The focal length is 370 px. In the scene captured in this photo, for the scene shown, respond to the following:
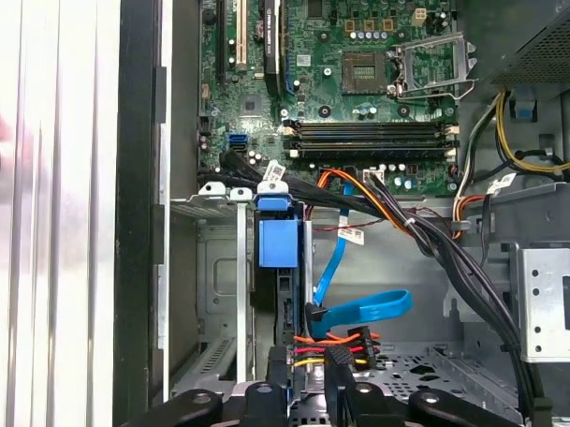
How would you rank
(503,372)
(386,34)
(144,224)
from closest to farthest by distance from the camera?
(144,224), (503,372), (386,34)

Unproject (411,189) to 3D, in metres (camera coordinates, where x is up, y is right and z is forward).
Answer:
(0.022, 0.118, 0.349)

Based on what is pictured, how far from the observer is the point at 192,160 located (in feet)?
1.08

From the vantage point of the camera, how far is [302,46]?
1.190ft

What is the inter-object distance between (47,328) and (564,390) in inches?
16.80

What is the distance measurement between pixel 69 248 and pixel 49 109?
0.15m

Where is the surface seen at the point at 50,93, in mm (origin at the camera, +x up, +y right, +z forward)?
(125, -243, 382)

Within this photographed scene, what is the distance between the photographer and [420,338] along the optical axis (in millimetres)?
354

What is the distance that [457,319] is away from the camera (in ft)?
1.16

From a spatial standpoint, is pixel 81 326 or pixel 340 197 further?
pixel 81 326

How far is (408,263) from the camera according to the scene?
1.185 feet

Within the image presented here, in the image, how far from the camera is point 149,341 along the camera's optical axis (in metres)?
0.19

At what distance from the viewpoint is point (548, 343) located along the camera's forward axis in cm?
19.5

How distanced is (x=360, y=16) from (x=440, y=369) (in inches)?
13.04

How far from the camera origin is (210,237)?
361 millimetres

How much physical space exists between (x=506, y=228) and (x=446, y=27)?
208 mm

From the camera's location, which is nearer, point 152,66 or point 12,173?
point 152,66

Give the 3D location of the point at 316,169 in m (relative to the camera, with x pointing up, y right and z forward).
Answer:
(0.041, 0.030, 0.348)

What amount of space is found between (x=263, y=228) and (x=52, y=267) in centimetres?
27.8

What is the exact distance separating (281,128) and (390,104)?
107mm

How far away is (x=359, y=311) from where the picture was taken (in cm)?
21.4

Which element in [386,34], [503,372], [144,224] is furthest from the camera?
[386,34]

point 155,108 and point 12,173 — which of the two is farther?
point 12,173
